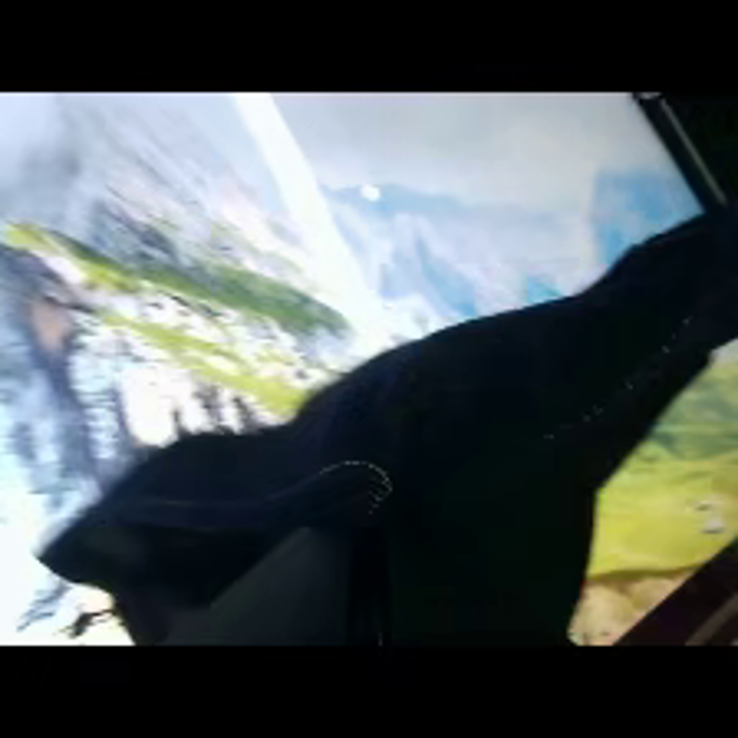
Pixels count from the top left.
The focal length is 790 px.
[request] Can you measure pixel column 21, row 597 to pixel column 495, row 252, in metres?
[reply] roughly 0.478 m
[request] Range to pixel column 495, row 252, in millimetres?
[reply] roughly 692 mm
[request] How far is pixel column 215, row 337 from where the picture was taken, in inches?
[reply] roughly 19.8 in
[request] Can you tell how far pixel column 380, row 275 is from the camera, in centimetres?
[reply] roughly 60.5 cm
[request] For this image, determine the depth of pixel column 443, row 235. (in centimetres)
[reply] roughly 66.5 cm
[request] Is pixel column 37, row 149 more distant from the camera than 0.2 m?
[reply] yes
